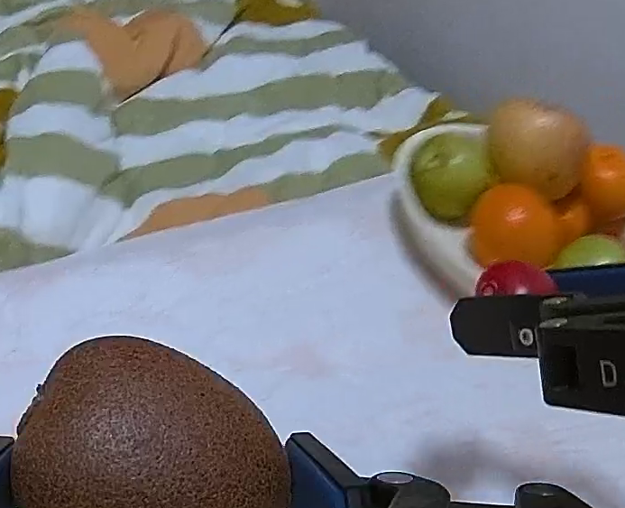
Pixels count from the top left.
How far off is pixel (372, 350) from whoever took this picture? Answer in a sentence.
The distance between the lens and pixel (372, 350) is 13.7 inches.
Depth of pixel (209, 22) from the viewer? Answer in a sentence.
From the lens, pixel (209, 22) is about 40.3 inches away.
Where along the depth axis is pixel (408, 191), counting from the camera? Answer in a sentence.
The camera sees pixel (408, 191) at a depth of 16.0 inches.
